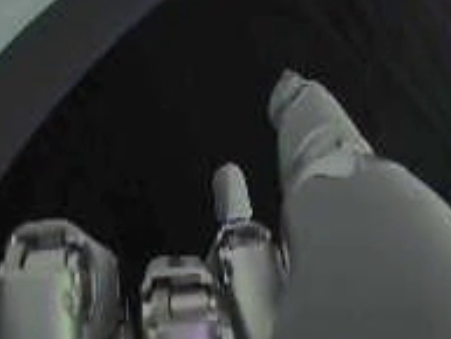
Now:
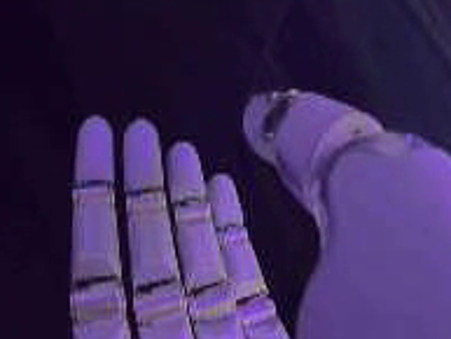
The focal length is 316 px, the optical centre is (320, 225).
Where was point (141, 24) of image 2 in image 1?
[203, 148]
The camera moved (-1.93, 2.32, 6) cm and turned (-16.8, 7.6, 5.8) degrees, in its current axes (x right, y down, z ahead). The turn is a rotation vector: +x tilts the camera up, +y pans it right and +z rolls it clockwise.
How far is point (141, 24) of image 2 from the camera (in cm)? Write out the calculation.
In image 1: (203, 148)
Lens distortion: too large to triangulate
Depth ≈ 51.3 cm
